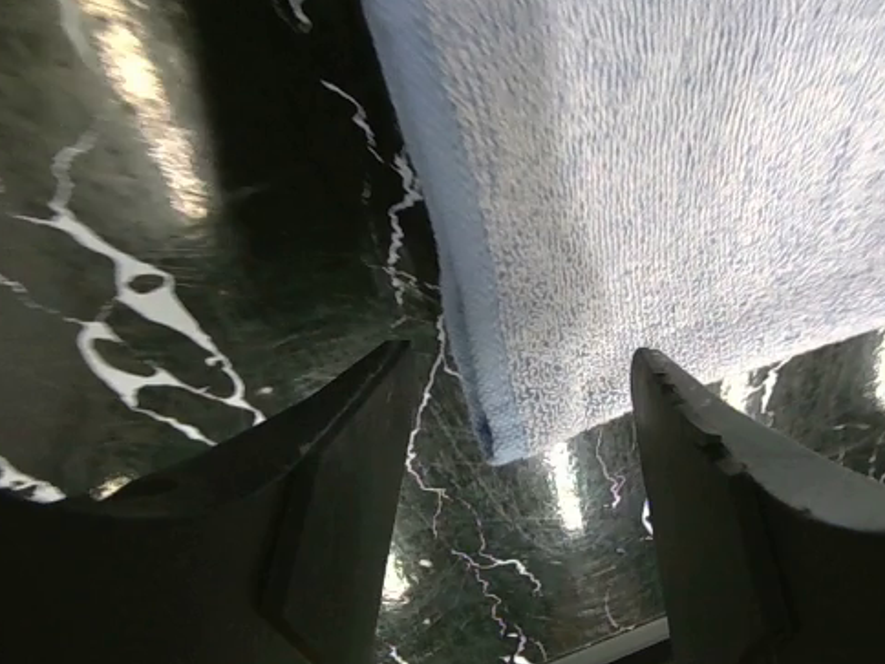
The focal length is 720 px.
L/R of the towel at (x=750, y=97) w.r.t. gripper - right
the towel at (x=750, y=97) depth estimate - 0.141 m
